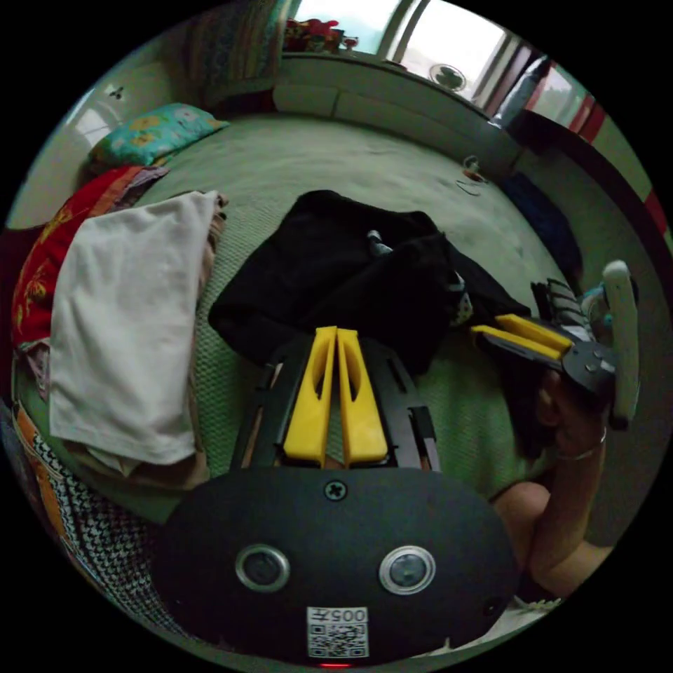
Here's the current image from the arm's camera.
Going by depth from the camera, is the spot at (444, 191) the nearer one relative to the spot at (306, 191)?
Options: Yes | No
No
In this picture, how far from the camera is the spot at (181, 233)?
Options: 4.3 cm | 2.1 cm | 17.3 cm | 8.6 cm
17.3 cm
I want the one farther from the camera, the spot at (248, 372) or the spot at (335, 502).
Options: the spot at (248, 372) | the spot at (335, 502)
the spot at (248, 372)
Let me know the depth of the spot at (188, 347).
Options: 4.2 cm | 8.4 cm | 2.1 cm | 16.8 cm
16.8 cm
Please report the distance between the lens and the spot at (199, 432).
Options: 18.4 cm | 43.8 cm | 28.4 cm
18.4 cm
